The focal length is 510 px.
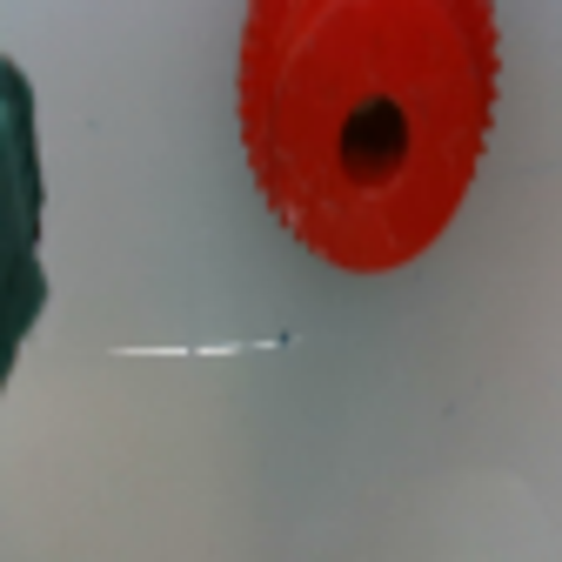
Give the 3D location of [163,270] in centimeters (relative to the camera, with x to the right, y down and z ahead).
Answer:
(-8.8, -0.7, 36.6)

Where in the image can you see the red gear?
(371, 130)

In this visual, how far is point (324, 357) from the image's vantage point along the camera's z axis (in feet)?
1.247

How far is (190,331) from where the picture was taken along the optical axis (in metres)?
0.377

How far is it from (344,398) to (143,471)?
0.605ft

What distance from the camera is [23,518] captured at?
1.343ft

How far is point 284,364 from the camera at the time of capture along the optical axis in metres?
0.382

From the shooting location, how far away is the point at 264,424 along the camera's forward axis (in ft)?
1.292

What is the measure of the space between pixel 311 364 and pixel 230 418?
79 mm

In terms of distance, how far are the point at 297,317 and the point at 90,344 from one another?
164mm

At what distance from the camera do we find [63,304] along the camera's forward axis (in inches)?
14.59

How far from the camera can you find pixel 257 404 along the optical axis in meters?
0.391

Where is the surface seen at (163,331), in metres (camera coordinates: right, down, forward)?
(-0.092, 0.038, 0.379)

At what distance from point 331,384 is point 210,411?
9.8 cm

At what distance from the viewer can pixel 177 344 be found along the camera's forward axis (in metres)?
0.381
